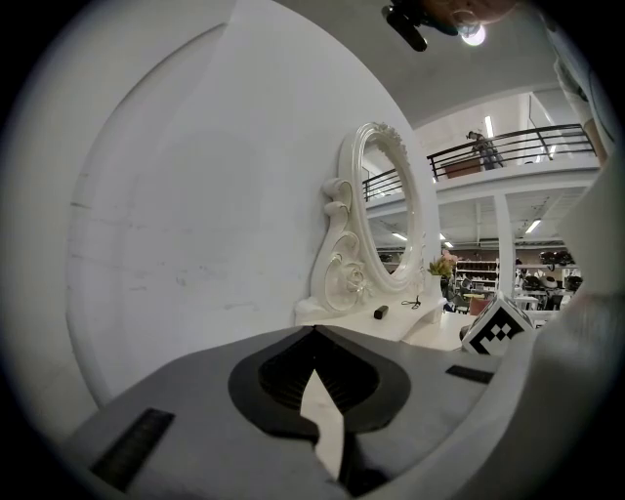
Give an estimate of the distance between pixel (358, 168) and pixel (404, 281). Report lengths in centimeters. Leave out the unit.
Answer: 43.3
Work out how far pixel (358, 168) is from the camera's viewpoint. Report lengths in centimeters. Leave out the unit.
Answer: 36.4
Tell me: pixel (194, 174) or pixel (408, 187), which is nearer the camera?
Answer: pixel (194, 174)
Say the depth of pixel (270, 326). Report lengths in centimeters. Leave out the unit.
Answer: 27.2
Pixel (252, 177) and pixel (341, 312): which of them is farther from the lens?
Answer: pixel (341, 312)
